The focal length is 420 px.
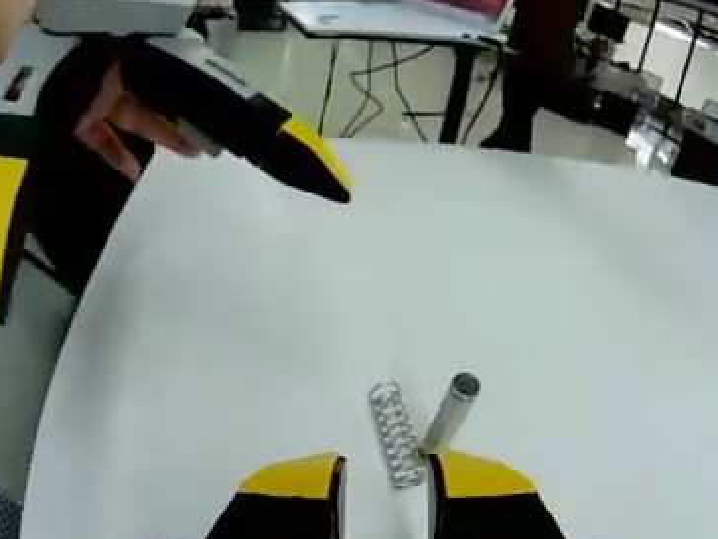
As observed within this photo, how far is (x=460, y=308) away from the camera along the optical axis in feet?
0.874

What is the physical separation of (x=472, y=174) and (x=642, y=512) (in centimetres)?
38.6

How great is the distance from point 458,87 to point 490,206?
17.78 inches

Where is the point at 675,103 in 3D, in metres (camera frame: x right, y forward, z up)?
(4.044, 3.915, 2.164)

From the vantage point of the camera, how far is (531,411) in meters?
0.202

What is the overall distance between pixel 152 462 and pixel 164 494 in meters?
0.017

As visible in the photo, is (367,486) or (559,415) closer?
(367,486)

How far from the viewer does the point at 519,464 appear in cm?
17.5

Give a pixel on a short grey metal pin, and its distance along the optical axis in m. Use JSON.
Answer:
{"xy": [454, 407], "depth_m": 0.145}

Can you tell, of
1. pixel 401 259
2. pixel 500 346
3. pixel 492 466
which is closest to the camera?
pixel 492 466

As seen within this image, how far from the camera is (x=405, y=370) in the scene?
22.0 centimetres

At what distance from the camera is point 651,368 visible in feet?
0.766

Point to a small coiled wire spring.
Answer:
(395, 427)

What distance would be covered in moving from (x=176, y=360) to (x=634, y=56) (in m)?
6.314

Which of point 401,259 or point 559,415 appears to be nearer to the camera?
point 559,415

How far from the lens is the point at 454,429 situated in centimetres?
15.8

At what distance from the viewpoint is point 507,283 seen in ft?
0.966

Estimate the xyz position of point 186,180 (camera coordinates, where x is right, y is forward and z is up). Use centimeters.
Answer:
(-16.6, 37.1, 8.5)

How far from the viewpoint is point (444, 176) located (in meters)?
0.440
